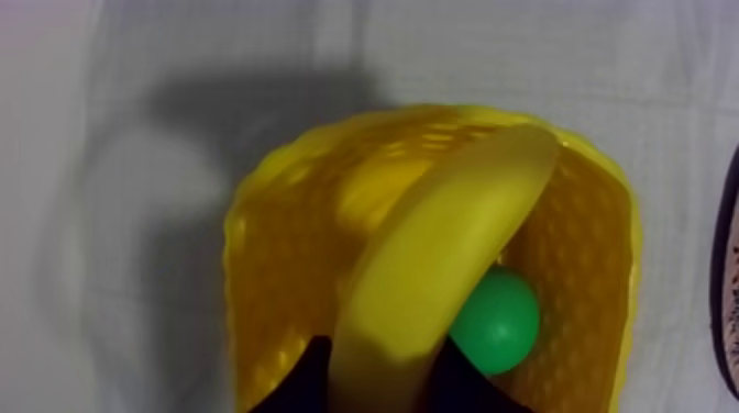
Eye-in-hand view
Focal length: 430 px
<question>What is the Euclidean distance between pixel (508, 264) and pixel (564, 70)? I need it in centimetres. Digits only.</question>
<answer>14.5</answer>
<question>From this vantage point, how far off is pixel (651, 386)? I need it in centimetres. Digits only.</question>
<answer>27.7</answer>
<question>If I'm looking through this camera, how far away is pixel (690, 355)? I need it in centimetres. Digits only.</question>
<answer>26.9</answer>
